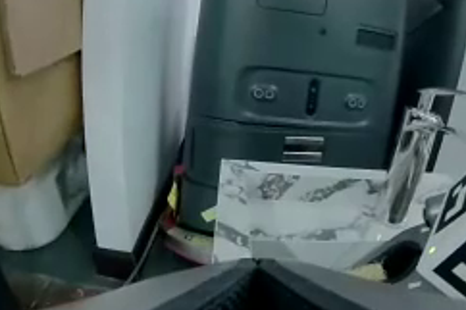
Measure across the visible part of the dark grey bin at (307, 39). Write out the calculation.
True size ≈ 53.2 cm
Opposite edges: (194, 46), (402, 59)
Size in pixels = √((402 - 194)² + (59 - 46)²) = 208 px
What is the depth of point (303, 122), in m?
0.702
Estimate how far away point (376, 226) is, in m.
0.338
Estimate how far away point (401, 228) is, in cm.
33.9
